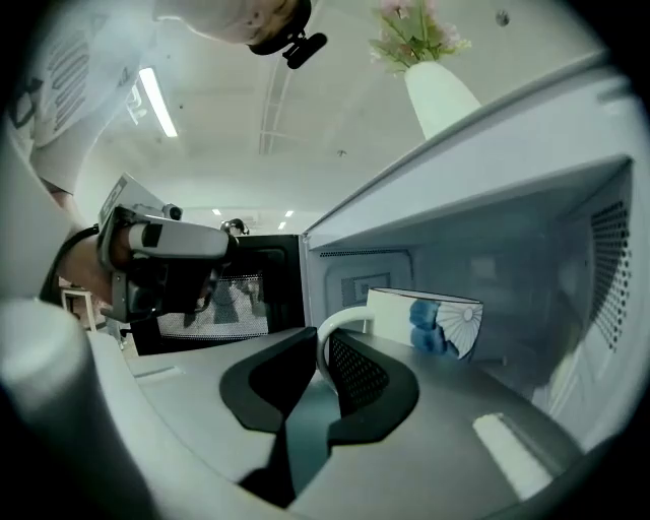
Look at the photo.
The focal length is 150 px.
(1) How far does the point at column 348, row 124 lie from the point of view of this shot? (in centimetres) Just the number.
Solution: 234.0
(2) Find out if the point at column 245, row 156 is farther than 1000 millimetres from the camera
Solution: yes
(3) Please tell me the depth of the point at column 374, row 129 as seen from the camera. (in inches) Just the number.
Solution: 96.1
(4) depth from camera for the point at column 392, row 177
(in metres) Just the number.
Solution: 0.084
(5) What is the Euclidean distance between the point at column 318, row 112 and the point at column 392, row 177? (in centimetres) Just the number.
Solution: 311.1
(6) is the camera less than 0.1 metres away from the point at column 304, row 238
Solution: no
